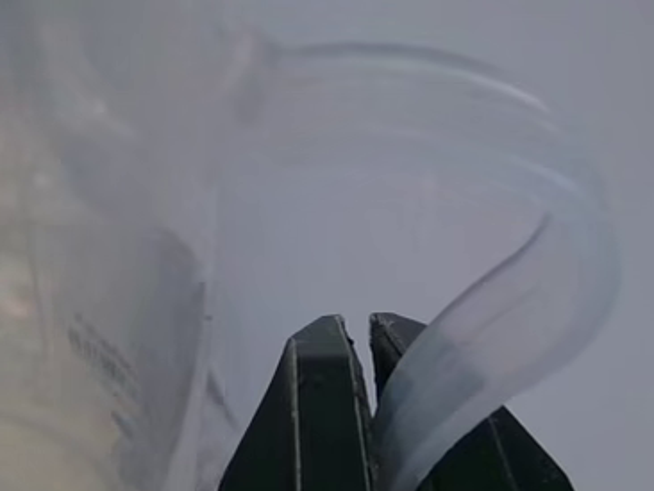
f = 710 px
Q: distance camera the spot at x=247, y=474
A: 6.6 centimetres
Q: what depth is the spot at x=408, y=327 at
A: 8.6 centimetres
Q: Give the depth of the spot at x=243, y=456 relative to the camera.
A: 6.8 centimetres
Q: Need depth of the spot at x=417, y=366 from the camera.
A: 7.7 centimetres
